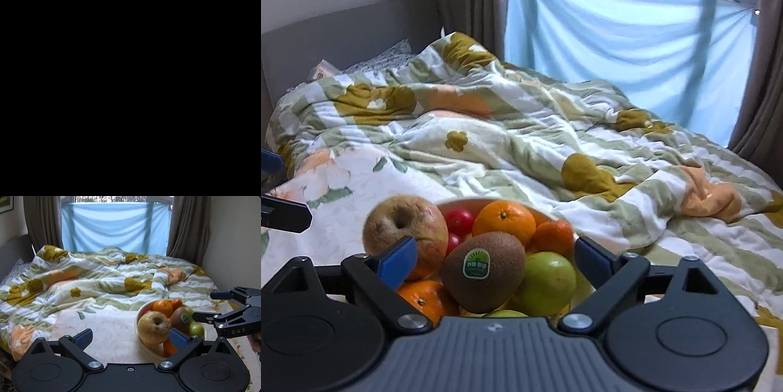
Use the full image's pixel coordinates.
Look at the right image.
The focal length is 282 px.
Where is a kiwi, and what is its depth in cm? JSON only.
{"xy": [484, 271], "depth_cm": 17.5}
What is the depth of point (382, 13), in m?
1.224
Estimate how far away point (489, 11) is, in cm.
132.4
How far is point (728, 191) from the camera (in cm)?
56.0
